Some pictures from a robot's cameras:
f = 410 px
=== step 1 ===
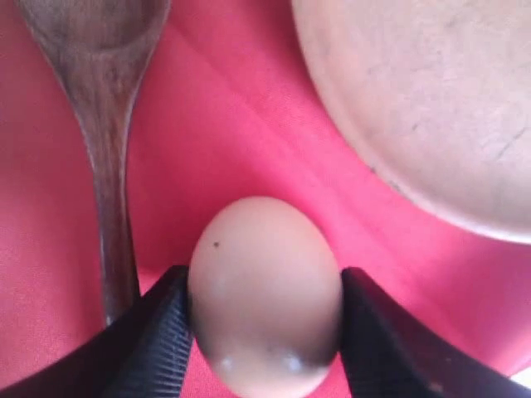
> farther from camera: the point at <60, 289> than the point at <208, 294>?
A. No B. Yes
B
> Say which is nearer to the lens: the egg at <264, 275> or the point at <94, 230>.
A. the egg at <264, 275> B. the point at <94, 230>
A
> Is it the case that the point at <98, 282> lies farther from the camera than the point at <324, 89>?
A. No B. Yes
B
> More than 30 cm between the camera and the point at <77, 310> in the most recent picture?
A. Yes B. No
B
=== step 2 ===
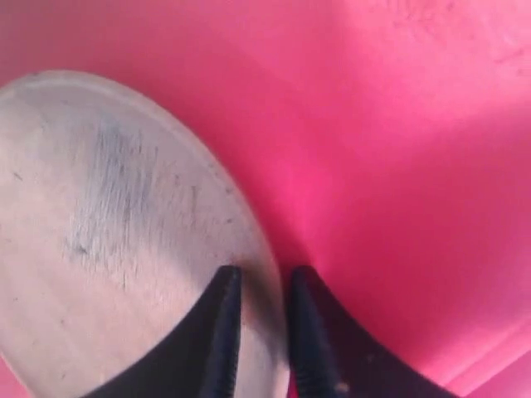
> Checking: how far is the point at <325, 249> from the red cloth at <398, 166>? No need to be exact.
3 cm
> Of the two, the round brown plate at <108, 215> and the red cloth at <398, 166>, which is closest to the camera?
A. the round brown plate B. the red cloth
B
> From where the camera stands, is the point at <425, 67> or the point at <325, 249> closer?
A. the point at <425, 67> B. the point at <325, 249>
A
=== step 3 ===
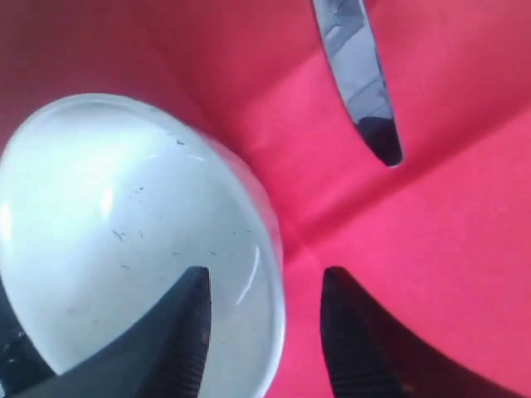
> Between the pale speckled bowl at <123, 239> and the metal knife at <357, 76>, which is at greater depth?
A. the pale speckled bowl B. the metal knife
A
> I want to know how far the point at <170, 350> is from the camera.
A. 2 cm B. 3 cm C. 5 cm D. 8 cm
D
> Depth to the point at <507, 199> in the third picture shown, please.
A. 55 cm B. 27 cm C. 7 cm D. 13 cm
D
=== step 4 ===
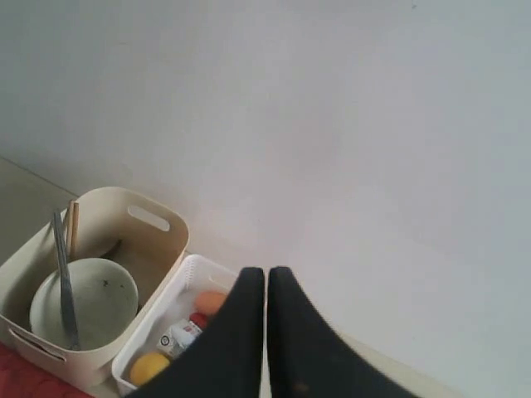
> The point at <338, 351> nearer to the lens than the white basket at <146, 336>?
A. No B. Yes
B
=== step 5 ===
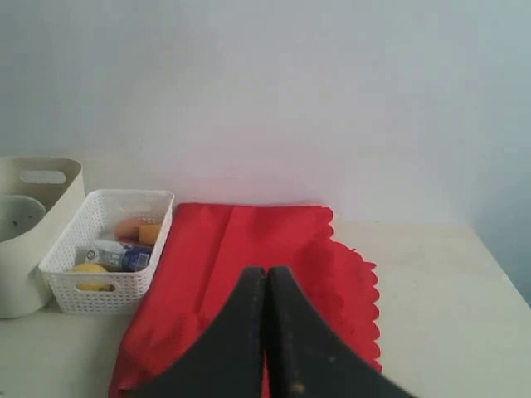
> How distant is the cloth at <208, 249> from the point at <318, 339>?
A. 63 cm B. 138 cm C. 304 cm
A
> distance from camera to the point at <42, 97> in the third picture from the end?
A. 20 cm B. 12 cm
A
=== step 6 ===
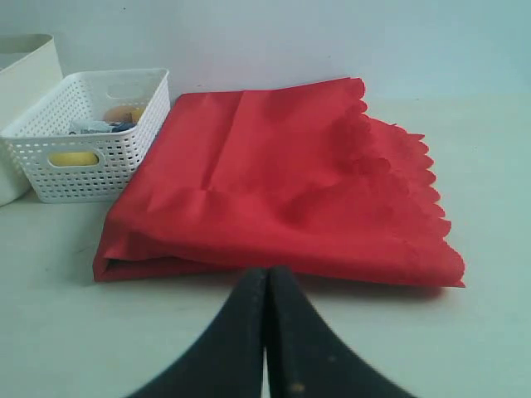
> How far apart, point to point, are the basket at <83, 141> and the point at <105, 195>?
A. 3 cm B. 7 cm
B
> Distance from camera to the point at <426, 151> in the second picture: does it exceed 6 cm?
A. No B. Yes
B
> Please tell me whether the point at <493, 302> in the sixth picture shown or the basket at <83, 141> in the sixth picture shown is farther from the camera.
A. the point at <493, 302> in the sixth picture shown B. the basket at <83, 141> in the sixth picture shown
B
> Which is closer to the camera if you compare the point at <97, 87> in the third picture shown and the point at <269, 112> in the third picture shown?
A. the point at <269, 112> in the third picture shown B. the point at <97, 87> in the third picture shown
A
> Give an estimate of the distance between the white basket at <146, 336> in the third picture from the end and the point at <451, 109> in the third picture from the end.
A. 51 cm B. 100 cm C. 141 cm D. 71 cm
A
